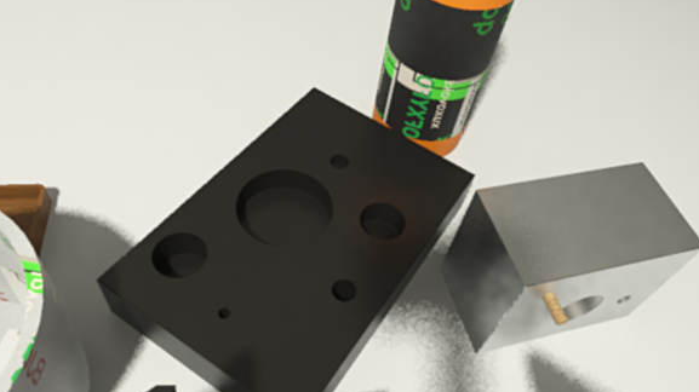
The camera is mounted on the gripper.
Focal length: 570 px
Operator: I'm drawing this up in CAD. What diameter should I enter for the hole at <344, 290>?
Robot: 1 centimeter
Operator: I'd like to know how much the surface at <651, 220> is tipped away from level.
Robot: 0°
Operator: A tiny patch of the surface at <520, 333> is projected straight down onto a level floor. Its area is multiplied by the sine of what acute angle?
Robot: 0°
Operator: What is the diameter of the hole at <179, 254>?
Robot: 2 centimeters
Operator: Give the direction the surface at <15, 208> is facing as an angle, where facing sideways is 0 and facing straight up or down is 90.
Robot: 90°
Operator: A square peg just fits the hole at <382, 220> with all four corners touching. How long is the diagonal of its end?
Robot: 2 centimeters
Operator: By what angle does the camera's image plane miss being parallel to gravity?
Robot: 52°
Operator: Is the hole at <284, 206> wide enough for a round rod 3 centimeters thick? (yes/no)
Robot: Yes
